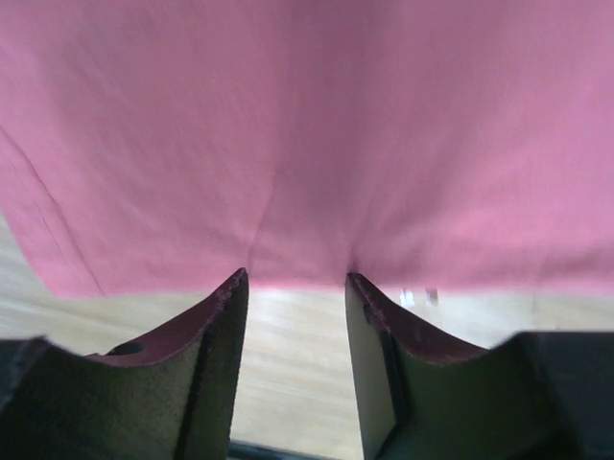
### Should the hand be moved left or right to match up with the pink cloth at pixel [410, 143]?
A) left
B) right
B

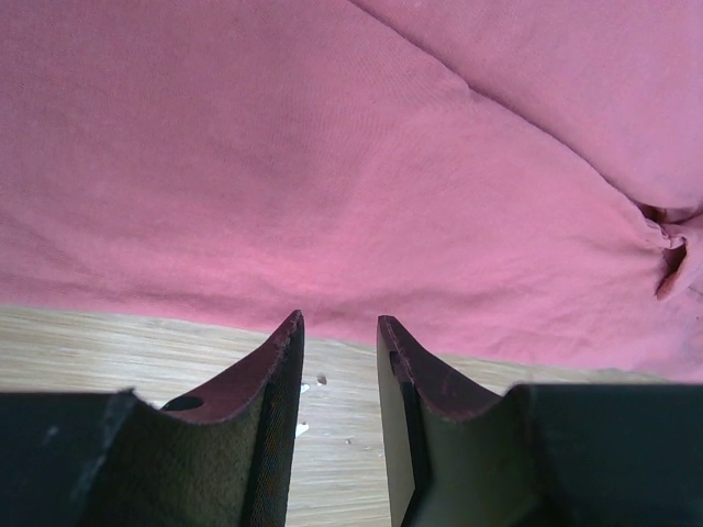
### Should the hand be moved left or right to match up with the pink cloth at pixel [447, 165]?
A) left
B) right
B

